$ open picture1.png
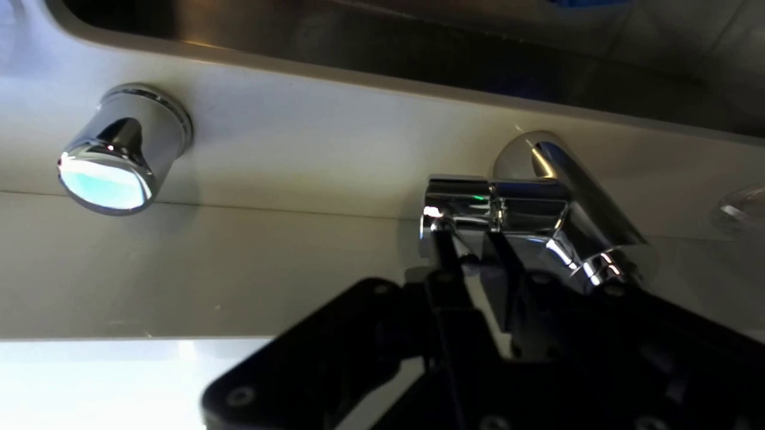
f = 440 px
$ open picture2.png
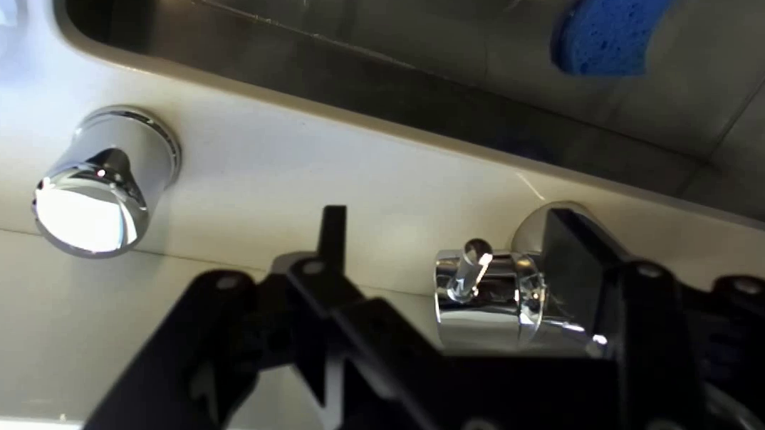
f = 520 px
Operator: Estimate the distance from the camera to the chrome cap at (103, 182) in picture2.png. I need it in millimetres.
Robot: 191
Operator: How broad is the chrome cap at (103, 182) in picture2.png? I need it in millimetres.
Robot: 39
